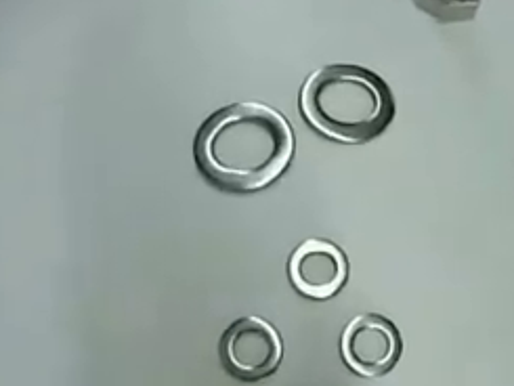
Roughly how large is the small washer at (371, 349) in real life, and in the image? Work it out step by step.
Physical size ≈ 2.0 cm
Endpoints: (371, 313), (371, 376)
Apparent size = 376 - 313 = 63 px
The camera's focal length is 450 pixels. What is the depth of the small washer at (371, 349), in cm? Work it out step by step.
Depth = focal length * physical size / apparent size = 450 * 2.0 / 63 = 14.3 cm
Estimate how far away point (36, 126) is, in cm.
16.3
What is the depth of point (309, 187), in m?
0.151
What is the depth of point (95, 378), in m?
0.130
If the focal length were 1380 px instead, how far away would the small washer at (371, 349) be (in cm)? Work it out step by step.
Depth = focal length * physical size / apparent size = 1380 * 2.0 / 63 = 43.8 cm
